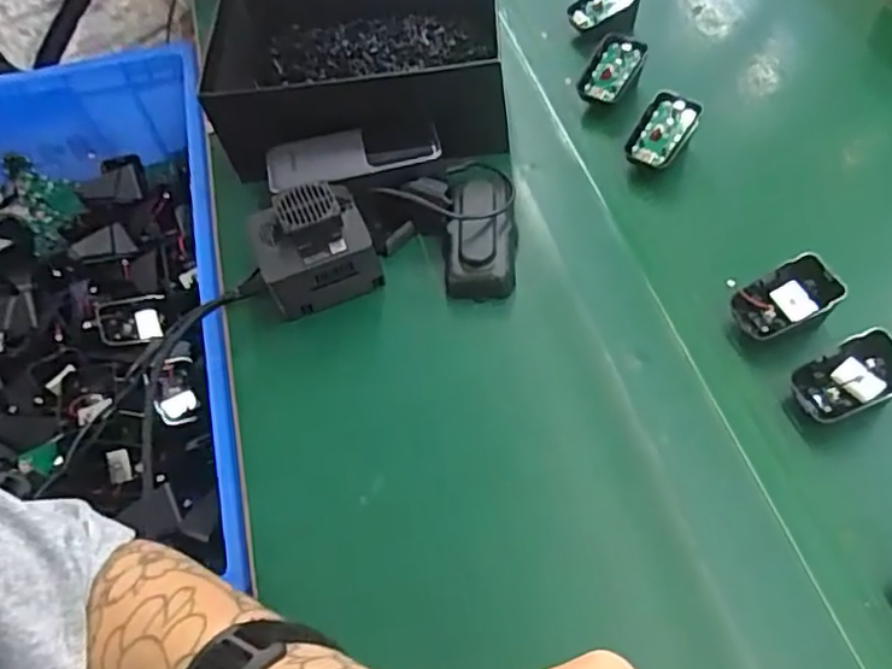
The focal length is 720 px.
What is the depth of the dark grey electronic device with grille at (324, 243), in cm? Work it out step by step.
Edges: (290, 188), (334, 305)
Actual span ≈ 9.0 cm
Span in the image = sqrt((334 - 290)^2 + (305 - 188)^2) = 125 px
Distance from the camera = focal length * actual span / span in the image = 720 * 9.0 / 125 = 51.8 cm
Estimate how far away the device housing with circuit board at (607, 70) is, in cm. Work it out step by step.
Edges: (630, 37), (590, 104)
Actual span ≈ 6.9 cm
Span in the image = sqrt((630 - 590)^2 + (104 - 37)^2) = 78 px
Distance from the camera = focal length * actual span / span in the image = 720 * 6.9 / 78 = 63.7 cm
